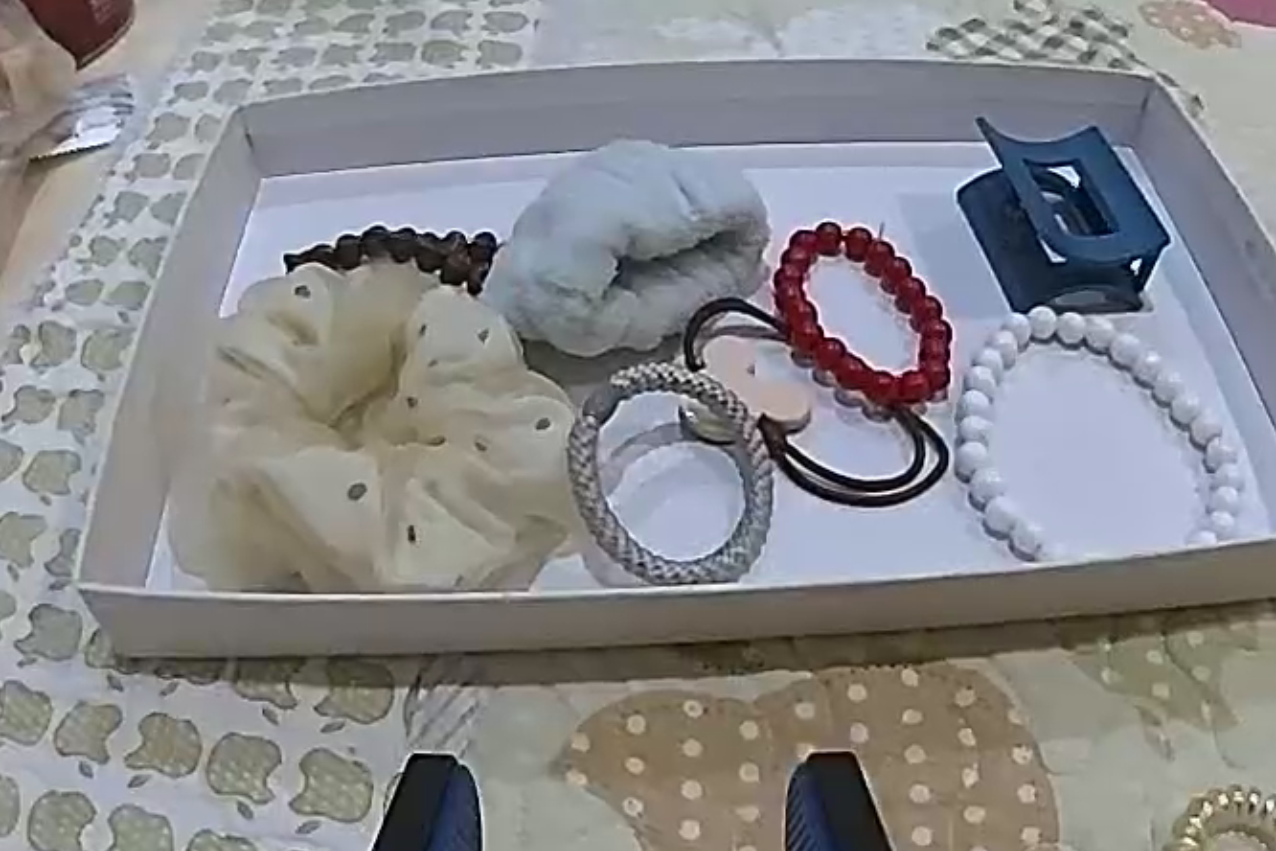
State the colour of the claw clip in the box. The claw clip is dark blue.
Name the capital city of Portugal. Lisbon
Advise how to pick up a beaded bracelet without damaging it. Grip it gently, without stretching it.
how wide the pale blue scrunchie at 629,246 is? 5.9 cm
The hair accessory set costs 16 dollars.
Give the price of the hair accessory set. 16 dollars
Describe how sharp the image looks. The image is a little soft and lacks fine detail.
